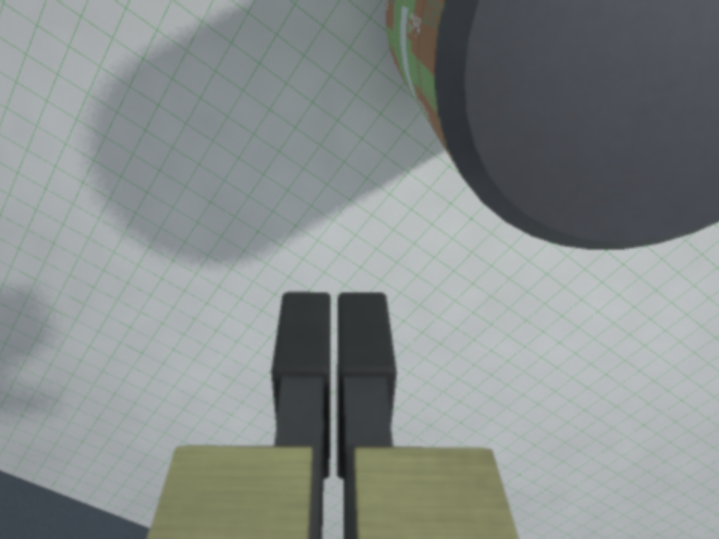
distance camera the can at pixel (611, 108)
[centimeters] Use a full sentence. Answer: The can at pixel (611, 108) is at a depth of 8.3 cm.
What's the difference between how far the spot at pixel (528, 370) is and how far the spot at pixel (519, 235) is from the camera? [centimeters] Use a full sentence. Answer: The difference in camera distance, the spot at pixel (528, 370) minus the spot at pixel (519, 235), is 4.1 cm.
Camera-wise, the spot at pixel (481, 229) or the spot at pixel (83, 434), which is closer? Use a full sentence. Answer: When the spot at pixel (481, 229) and the spot at pixel (83, 434) are compared by distance to the camera, the closer is the spot at pixel (481, 229).
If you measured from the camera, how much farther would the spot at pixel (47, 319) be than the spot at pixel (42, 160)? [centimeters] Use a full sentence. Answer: The front-to-back separation from the spot at pixel (42, 160) back to the spot at pixel (47, 319) is 4.0 cm.
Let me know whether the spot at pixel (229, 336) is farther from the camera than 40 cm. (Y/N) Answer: N
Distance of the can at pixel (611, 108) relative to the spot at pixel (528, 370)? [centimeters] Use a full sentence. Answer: The estimated distance from the can at pixel (611, 108) to the spot at pixel (528, 370) is 19.9 cm.
